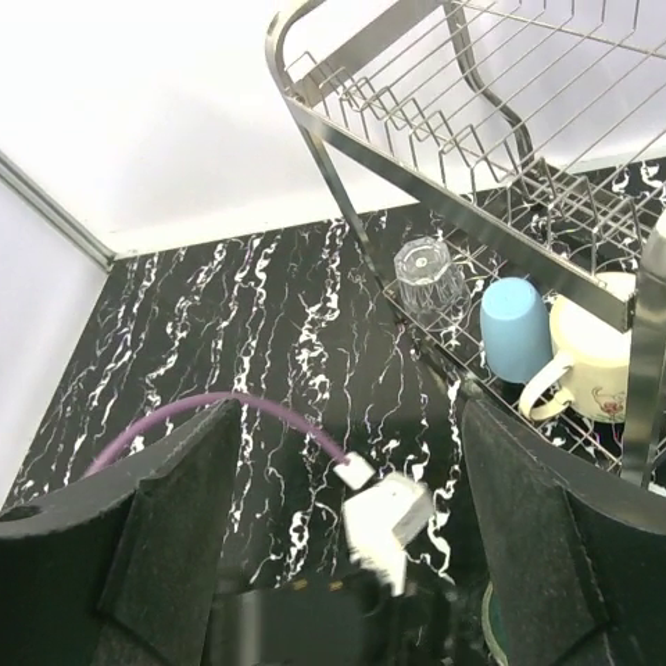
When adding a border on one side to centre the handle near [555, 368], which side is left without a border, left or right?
left
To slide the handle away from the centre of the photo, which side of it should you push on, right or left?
left
